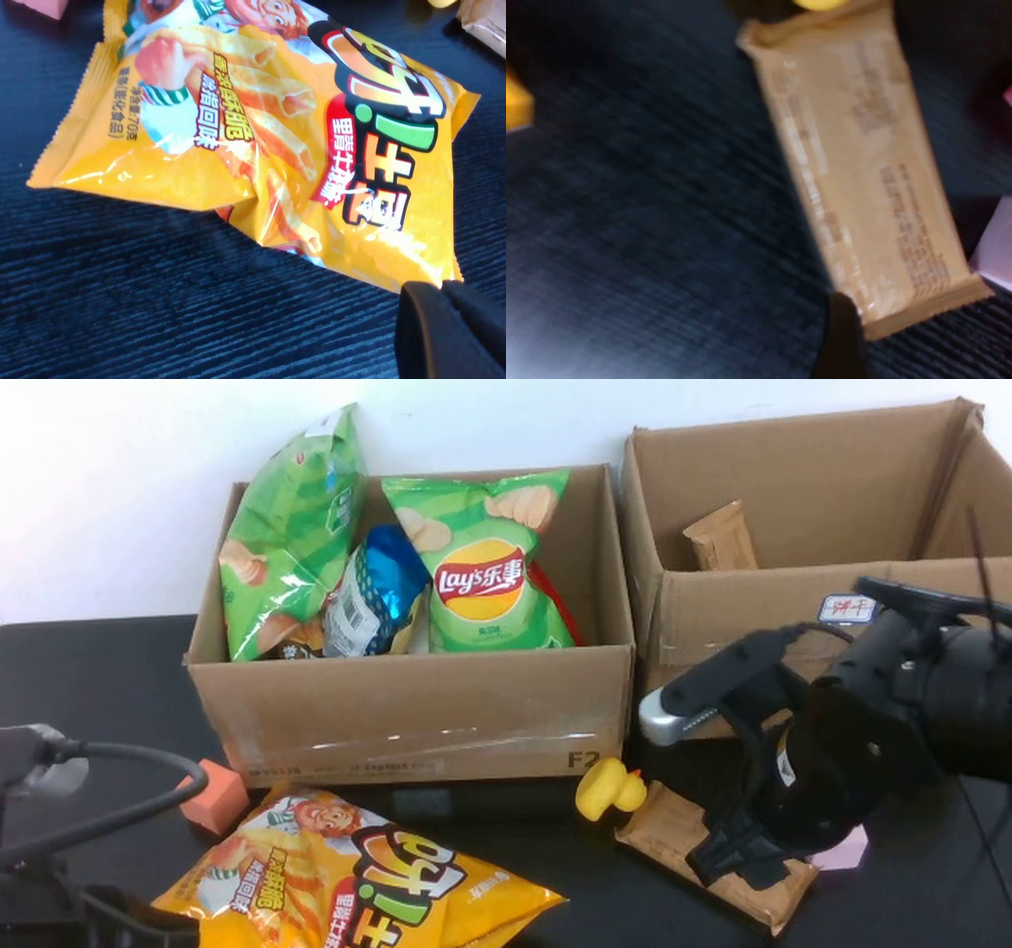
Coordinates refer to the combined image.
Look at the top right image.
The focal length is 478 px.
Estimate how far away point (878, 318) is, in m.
0.203
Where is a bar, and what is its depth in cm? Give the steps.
Position in the image: (862, 157)
Endpoints: (796, 187), (927, 136)
Size in the image = √((927 - 796)² + (187 - 136)²) = 141 px
True size ≈ 5.9 cm
Depth = focal length · true size / size in the image = 478 · 5.9 / 141 = 20.0 cm
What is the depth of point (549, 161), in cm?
18.2
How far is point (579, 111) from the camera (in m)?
0.183
